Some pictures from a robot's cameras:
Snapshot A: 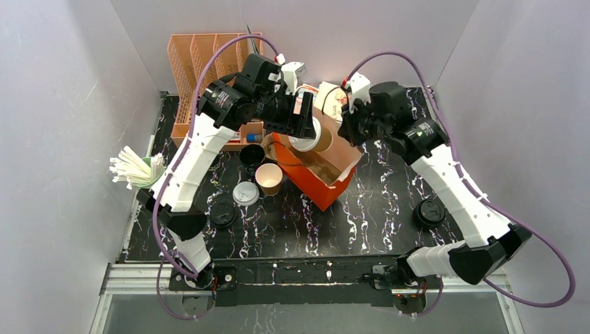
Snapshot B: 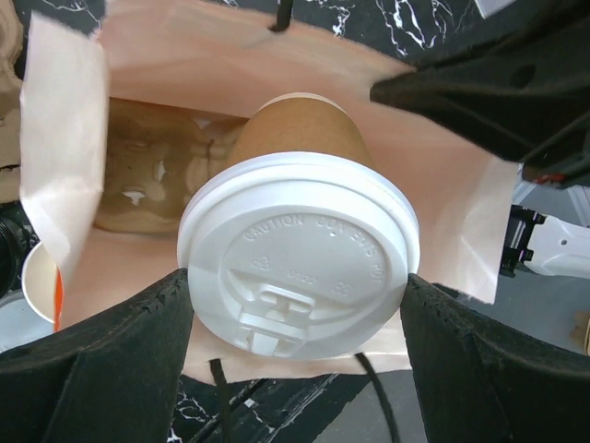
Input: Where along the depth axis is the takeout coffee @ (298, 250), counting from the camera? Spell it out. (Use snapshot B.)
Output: Thirteen centimetres.
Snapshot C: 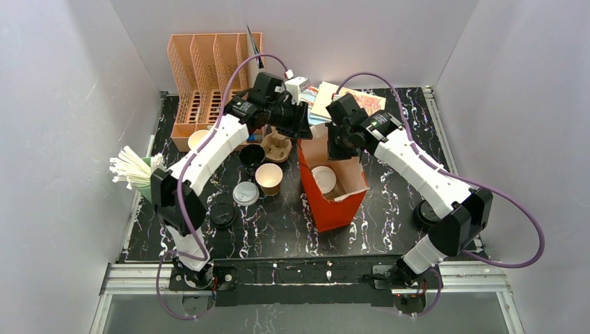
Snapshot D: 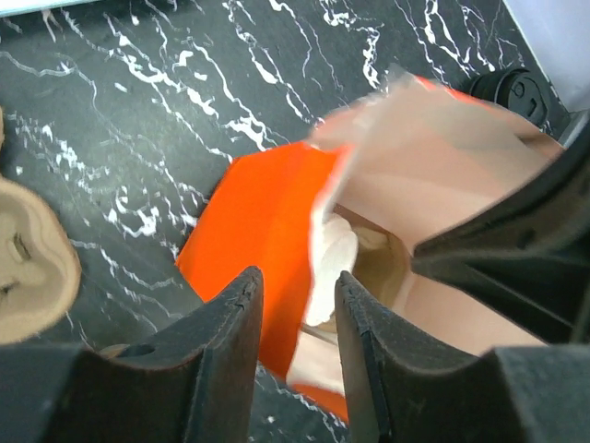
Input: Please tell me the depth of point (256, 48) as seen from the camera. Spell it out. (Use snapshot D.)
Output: Thirty-nine centimetres.
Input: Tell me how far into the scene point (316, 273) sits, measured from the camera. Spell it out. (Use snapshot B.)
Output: Fourteen centimetres.
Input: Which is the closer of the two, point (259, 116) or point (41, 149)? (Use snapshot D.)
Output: Point (41, 149).
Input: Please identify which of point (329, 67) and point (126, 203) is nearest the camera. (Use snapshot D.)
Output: Point (126, 203).
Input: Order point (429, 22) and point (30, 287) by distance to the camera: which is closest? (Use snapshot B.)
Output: Point (30, 287).
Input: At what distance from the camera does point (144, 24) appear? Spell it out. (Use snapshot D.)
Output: Thirty-four centimetres.
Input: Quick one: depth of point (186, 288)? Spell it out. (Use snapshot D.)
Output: Thirty-six centimetres.
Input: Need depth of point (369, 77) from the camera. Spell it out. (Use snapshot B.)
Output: Nineteen centimetres.
